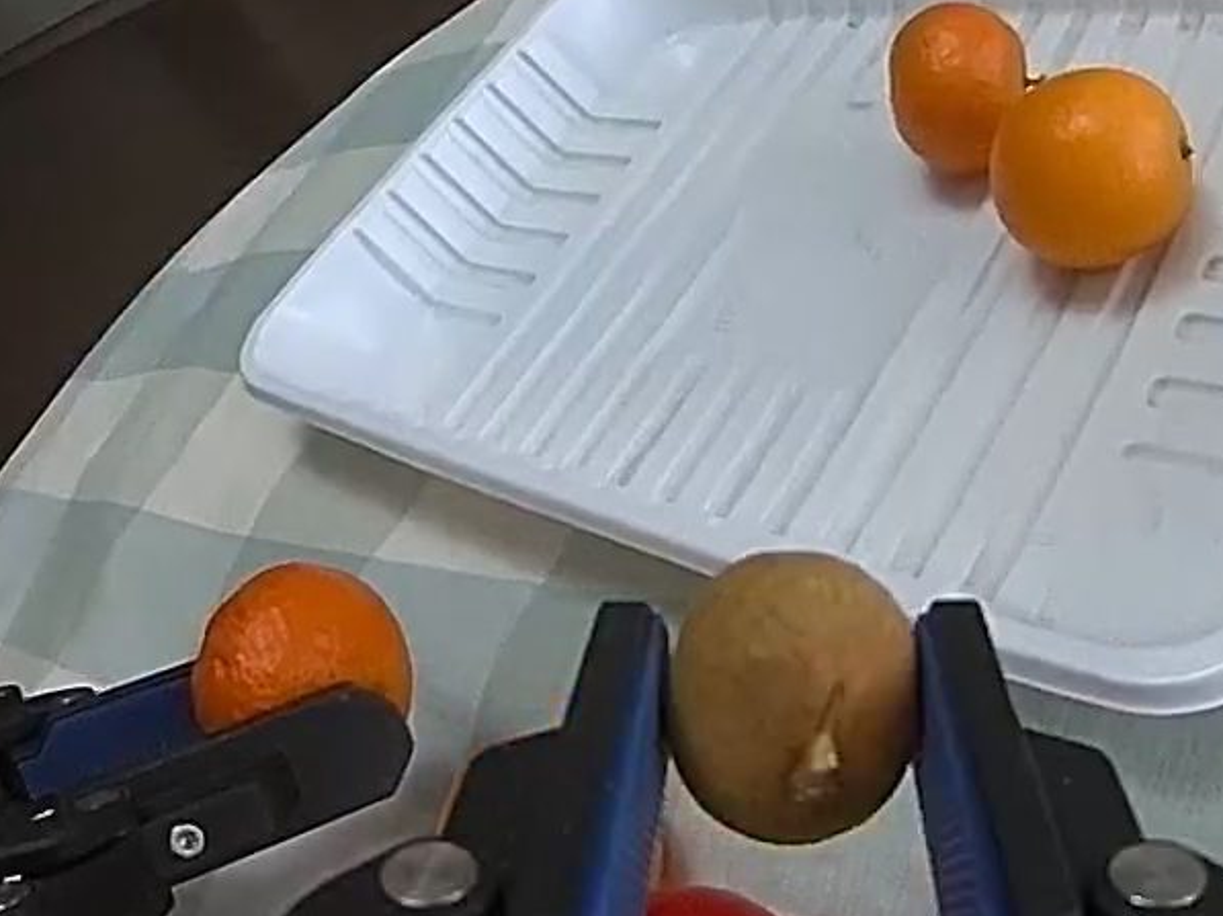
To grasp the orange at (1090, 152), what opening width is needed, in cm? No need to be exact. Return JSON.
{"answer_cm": 4}
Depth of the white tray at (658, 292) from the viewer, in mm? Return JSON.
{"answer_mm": 305}
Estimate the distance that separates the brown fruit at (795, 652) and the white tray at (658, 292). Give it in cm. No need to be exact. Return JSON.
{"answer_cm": 20}
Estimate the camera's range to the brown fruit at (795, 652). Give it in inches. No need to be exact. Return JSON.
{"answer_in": 4}
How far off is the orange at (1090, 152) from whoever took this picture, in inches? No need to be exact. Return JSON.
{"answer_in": 9}
